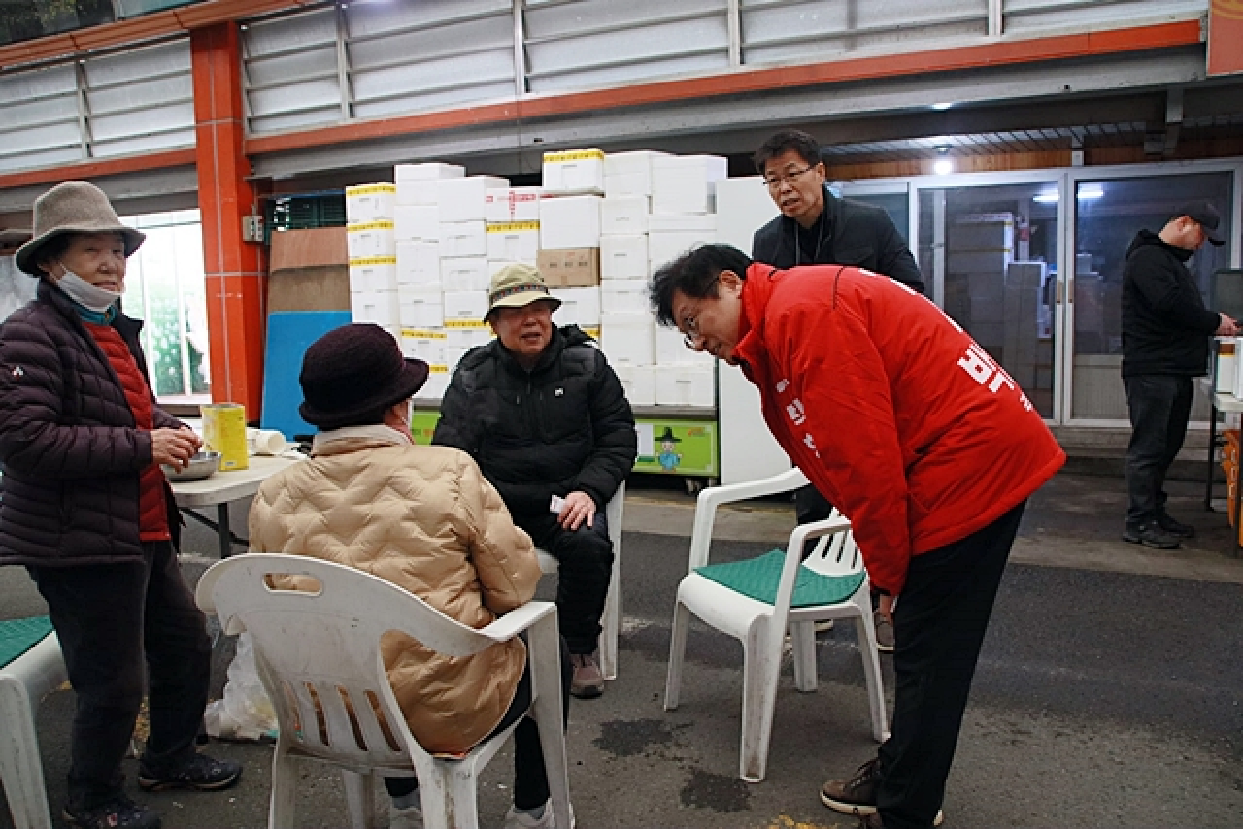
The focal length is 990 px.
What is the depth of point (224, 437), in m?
3.10
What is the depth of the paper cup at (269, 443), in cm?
344.7
